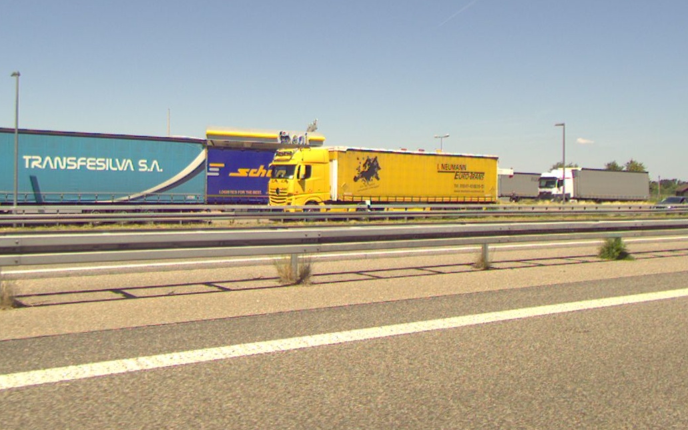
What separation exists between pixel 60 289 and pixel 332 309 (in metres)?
3.36

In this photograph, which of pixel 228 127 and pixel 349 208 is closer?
pixel 349 208

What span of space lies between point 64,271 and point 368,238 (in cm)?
446

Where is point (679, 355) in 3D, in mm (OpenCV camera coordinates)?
(2794, 1130, 6198)

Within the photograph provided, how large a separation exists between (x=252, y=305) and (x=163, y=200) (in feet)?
70.1

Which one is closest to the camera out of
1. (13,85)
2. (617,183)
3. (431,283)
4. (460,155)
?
(431,283)

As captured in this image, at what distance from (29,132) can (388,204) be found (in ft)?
68.2

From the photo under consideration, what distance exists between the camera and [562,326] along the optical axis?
708 centimetres

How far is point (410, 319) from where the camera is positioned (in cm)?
689

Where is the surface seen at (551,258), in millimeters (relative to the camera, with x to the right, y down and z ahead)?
(3745, 740, 12984)

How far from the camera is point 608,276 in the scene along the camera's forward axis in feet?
35.2

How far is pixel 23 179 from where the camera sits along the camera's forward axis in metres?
26.2

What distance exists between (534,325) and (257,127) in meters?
43.8

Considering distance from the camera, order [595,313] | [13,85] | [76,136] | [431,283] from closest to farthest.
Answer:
1. [595,313]
2. [431,283]
3. [13,85]
4. [76,136]

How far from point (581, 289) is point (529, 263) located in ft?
8.43

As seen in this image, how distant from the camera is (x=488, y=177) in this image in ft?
148

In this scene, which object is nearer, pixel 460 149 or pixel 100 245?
pixel 100 245

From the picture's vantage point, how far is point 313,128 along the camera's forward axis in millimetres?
52783

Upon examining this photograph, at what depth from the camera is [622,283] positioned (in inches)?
393

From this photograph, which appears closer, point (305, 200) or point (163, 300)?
point (163, 300)

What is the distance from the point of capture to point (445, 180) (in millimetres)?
42368

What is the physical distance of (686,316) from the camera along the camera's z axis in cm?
788

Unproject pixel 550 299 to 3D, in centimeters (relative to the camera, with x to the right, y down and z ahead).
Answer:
(240, 96, 842)
